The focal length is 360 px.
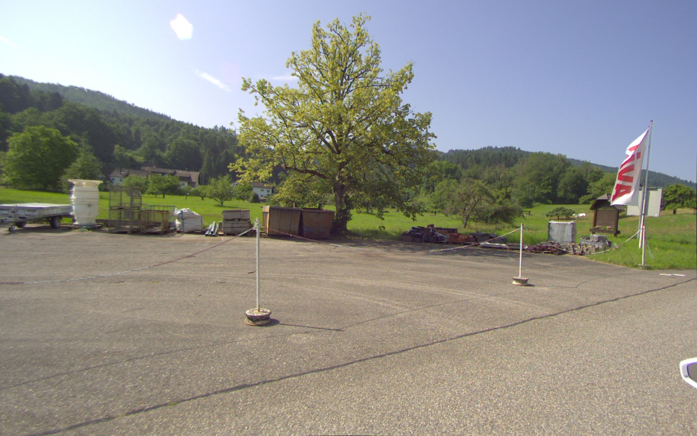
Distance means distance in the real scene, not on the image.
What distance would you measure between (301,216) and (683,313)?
1310cm

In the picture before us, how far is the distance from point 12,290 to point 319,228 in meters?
11.7

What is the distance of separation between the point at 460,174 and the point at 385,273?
42293 mm

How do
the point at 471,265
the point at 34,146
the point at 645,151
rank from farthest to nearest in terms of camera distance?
1. the point at 34,146
2. the point at 645,151
3. the point at 471,265

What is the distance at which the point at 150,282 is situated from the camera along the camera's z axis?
22.0 feet

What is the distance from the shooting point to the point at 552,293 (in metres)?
7.07

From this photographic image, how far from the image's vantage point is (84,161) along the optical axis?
208 ft

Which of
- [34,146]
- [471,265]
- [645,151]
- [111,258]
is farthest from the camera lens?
[34,146]

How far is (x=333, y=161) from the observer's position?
58.2 feet

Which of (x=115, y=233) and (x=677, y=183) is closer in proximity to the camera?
(x=115, y=233)

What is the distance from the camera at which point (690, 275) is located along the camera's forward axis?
32.1 ft

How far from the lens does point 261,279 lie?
7285 millimetres

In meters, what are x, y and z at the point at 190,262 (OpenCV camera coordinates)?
(-4.01, 1.00, 8.90)

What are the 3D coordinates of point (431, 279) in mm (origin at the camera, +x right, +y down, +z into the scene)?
(1808, 1288, 8081)

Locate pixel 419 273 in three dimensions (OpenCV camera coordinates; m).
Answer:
(1.68, 1.25, 8.79)

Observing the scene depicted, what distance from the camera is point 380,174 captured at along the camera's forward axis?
1811 cm

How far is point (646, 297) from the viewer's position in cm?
698

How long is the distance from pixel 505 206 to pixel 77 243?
72.3 meters

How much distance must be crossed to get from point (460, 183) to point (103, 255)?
146 ft

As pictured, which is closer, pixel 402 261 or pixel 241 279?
pixel 241 279

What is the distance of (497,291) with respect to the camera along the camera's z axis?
283 inches

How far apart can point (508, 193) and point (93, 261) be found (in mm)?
74108

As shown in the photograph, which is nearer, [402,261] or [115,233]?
[402,261]
